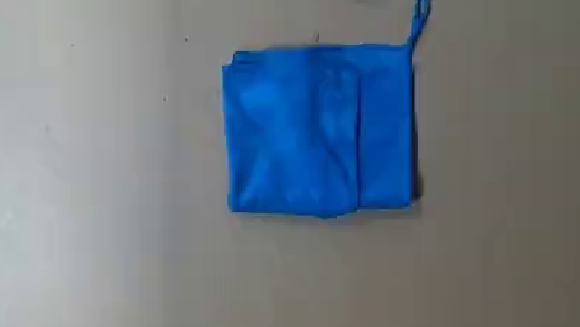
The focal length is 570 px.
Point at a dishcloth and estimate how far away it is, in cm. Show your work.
Location: (316, 130)
Endpoints: (224, 115), (413, 104)
Size in pixels = √((413 − 224)² + (115 − 104)²) = 189 px
True size ≈ 17.0 cm
Depth = focal length × true size ÷ size in pixels = 570 × 17.0 ÷ 189 = 51.3 cm
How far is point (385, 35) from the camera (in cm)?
49.7
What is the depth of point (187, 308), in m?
0.556
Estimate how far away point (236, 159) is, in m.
0.519
